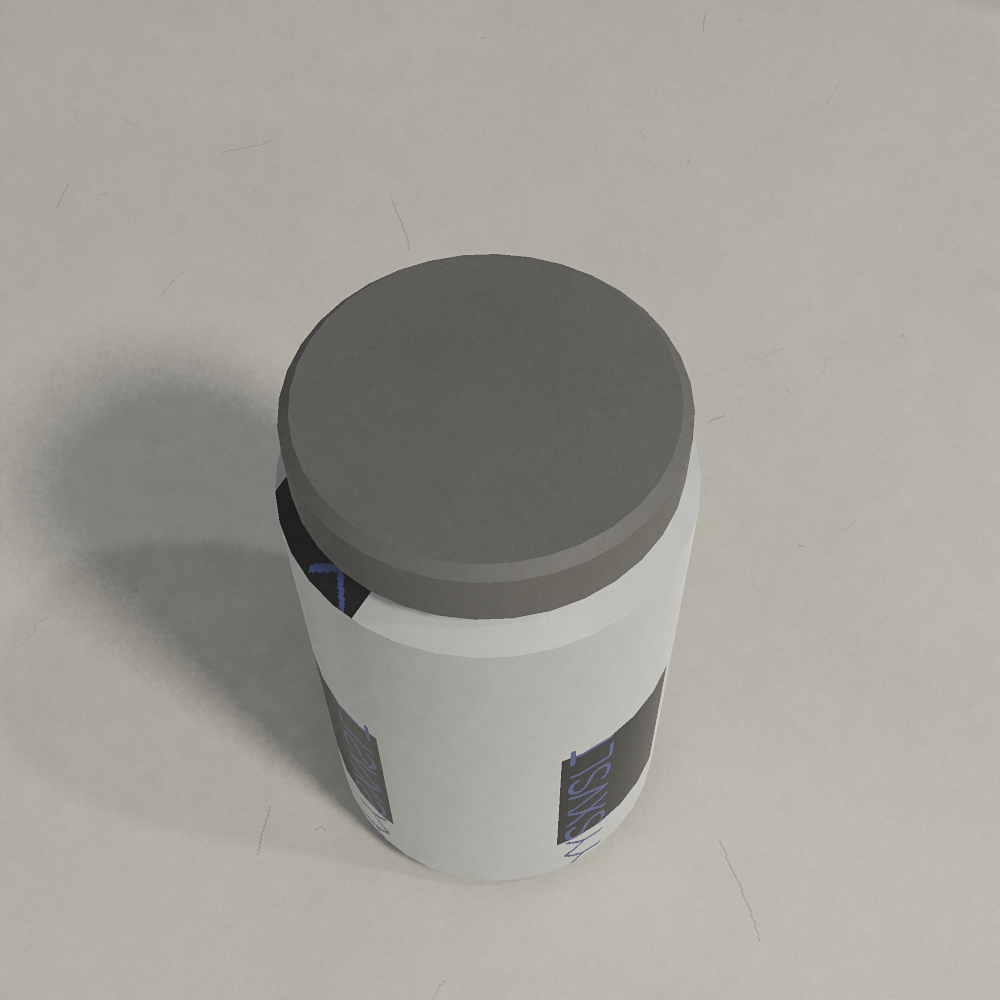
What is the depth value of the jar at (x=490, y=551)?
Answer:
About 20.5 cm.
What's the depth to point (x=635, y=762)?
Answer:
About 28.6 cm.
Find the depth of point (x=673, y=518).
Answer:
About 22.8 cm.
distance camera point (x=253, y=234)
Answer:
About 42.4 cm.
